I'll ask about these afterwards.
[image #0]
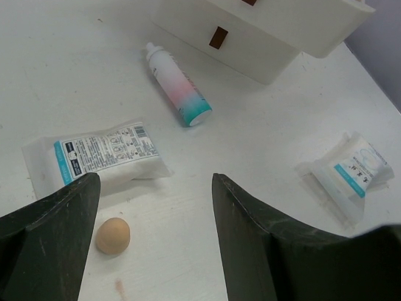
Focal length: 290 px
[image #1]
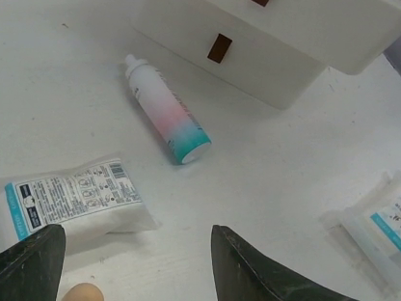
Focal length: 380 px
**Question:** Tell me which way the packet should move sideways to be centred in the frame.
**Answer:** right

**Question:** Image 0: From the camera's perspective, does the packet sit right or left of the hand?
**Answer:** left

